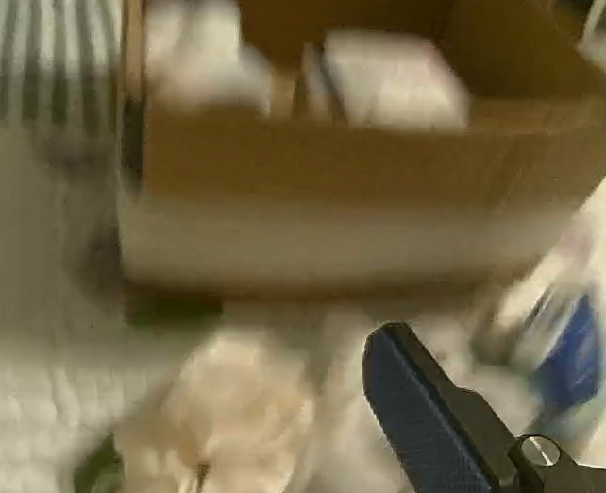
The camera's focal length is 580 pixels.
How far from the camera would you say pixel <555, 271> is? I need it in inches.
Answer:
12.7 in
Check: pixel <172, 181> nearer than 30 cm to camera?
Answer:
yes
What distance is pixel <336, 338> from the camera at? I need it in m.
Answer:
0.259 m
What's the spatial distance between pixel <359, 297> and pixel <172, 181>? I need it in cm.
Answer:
11.9 cm
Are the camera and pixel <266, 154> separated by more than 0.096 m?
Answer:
yes
